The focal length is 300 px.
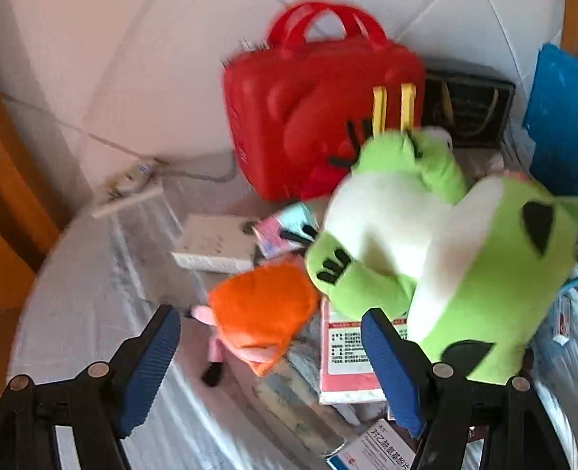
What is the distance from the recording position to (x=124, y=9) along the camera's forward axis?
0.33 metres

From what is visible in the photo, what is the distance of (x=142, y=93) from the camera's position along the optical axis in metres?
0.45

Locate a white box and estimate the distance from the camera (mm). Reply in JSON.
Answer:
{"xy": [216, 243], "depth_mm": 345}

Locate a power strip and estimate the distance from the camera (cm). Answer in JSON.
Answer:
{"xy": [129, 190], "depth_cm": 46.4}

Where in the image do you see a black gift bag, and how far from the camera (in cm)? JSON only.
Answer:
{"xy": [468, 108], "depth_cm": 47.3}

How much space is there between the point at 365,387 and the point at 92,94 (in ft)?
1.96

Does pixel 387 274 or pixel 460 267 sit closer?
pixel 460 267

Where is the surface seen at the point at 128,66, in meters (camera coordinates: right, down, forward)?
(-0.279, -0.298, 0.408)

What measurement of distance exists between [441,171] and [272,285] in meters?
0.16

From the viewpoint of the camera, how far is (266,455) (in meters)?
0.21

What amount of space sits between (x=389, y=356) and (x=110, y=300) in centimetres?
36.8

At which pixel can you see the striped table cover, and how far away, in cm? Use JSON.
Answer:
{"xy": [110, 292], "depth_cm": 34.2}

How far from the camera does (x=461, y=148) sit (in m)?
0.51

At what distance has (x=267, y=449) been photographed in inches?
8.62

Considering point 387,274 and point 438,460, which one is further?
point 387,274

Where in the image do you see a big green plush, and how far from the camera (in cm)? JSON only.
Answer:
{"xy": [439, 253], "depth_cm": 13.7}

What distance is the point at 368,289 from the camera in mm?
158

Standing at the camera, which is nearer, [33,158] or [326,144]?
[326,144]

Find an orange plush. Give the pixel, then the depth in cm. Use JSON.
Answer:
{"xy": [265, 316], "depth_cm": 23.3}

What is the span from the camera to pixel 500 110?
471 millimetres

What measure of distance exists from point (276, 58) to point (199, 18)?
9.05 inches

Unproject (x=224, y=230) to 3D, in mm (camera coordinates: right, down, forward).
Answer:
(-79, -6, 359)

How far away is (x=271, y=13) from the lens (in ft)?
1.36
